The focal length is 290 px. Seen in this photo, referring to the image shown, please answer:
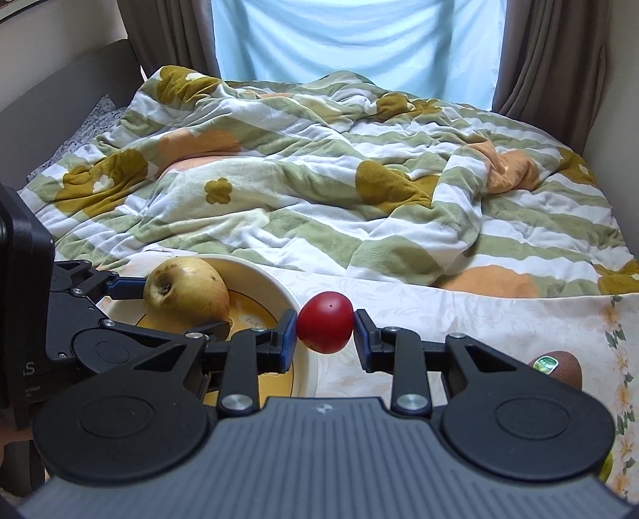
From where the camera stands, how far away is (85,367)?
91 millimetres

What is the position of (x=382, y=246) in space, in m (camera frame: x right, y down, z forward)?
(0.091, 0.002, 0.451)

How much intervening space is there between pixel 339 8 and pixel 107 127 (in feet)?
3.47

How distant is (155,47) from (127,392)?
1.55 m

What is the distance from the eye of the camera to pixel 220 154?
71.8 cm

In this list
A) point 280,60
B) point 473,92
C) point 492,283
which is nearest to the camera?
point 492,283

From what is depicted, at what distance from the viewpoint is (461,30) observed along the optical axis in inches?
35.80

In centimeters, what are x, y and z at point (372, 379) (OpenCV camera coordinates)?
(3.7, 10.1, 20.6)

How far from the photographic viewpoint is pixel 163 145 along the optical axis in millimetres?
702

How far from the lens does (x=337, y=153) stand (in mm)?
647

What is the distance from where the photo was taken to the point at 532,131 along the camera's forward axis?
825 millimetres

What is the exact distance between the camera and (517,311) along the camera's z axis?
0.24m

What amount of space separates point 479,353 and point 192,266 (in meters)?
0.20

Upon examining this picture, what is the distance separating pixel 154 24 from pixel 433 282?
4.921 ft

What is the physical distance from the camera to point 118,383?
5.3cm

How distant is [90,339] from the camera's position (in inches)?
4.24

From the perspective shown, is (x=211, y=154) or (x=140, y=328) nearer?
(x=140, y=328)

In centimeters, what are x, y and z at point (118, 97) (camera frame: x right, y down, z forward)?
(-95.7, -69.1, 101.7)

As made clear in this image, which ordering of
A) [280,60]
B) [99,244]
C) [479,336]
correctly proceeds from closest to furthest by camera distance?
1. [479,336]
2. [99,244]
3. [280,60]

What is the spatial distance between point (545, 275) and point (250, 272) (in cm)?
48.4

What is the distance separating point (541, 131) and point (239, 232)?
111.7cm

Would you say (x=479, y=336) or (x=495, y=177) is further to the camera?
(x=495, y=177)

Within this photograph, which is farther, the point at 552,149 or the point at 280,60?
the point at 280,60
